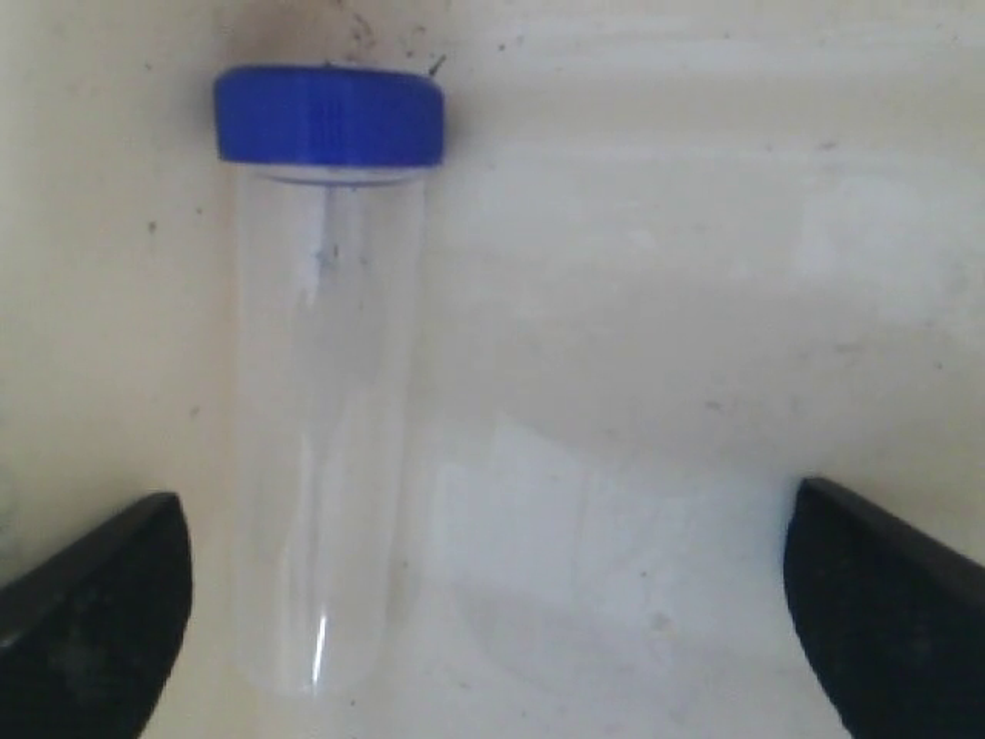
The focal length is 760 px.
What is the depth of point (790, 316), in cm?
11.8
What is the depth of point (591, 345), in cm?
12.8
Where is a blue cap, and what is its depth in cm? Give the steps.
Position in the image: (310, 116)
Opposite edges: (216, 117), (442, 117)
Span in the image = 442 - 216 = 226 px
Actual span: about 3.1 cm
Distance = focal length * actual span / span in the image = 760 * 3.1 / 226 = 10.4 cm
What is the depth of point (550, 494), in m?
0.136
